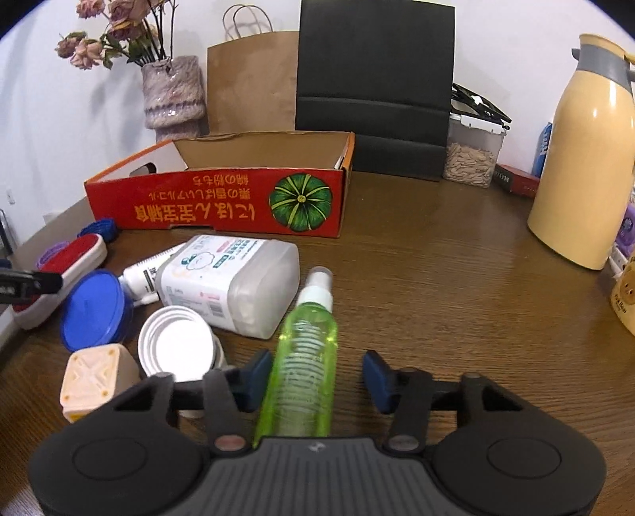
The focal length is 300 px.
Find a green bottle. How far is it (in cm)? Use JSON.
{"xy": [301, 387], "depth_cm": 11.0}
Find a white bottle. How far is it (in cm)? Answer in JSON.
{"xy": [241, 283], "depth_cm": 15.9}
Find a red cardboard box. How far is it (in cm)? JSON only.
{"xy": [285, 183], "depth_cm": 25.1}
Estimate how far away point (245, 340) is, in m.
0.182
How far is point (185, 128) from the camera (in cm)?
49.5
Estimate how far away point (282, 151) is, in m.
0.443
